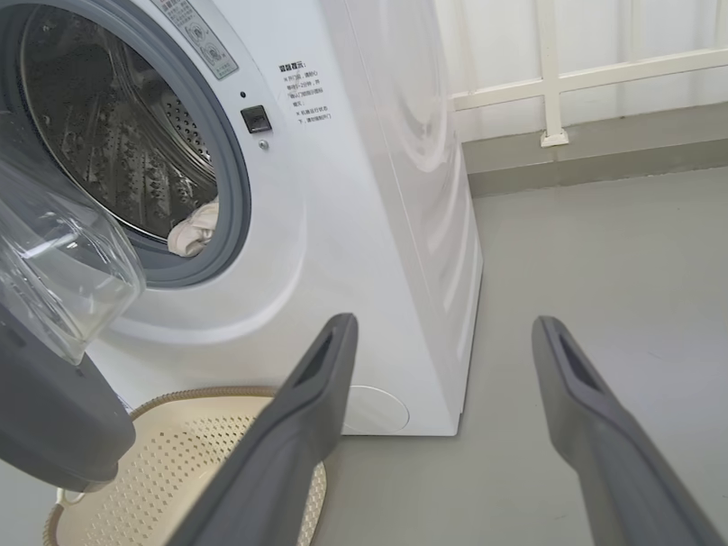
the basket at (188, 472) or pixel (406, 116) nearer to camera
pixel (406, 116)
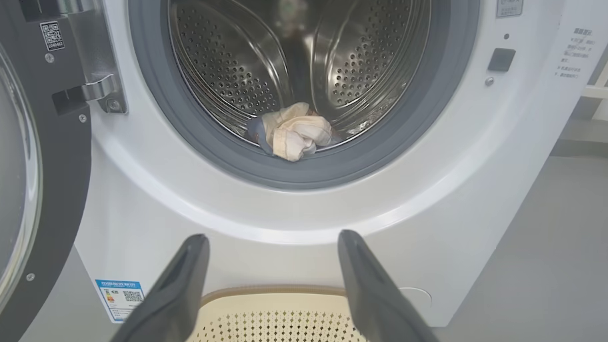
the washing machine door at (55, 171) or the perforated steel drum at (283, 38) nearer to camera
the washing machine door
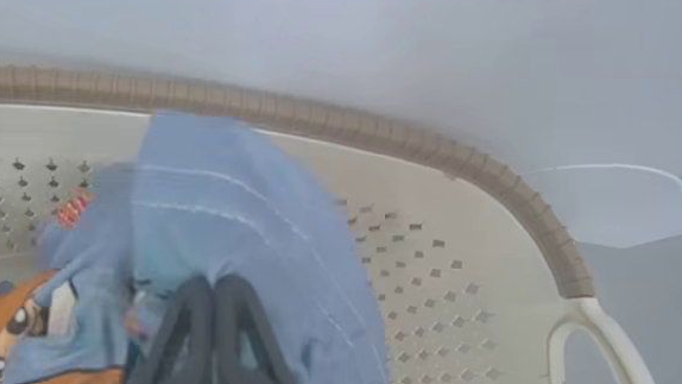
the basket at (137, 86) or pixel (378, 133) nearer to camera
the basket at (137, 86)
